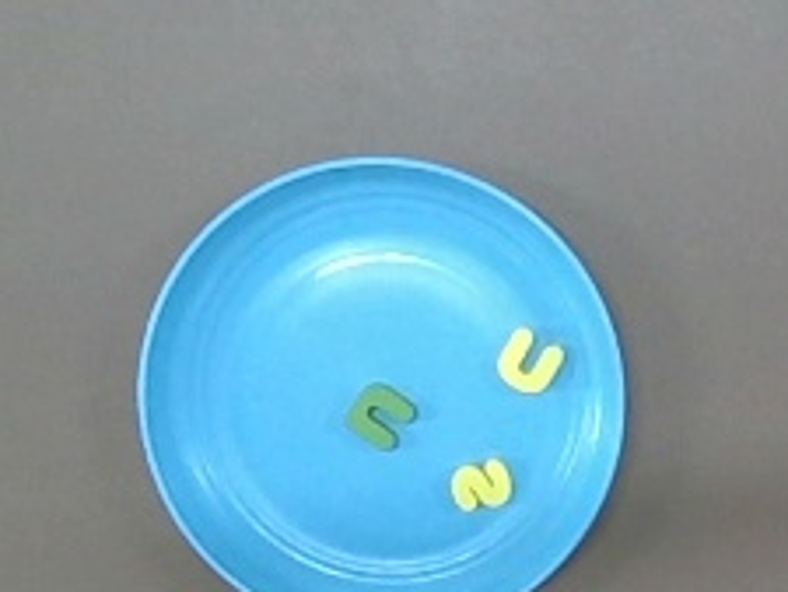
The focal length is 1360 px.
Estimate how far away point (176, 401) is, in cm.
55.8
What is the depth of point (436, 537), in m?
0.575
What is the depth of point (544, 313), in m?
0.562
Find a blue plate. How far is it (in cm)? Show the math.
Location: (348, 450)
Opposite edges: (141, 397), (625, 397)
Apparent size = 625 - 141 = 484 px
Physical size ~ 19.7 cm
Depth = focal length * physical size / apparent size = 1360 * 19.7 / 484 = 55.4 cm
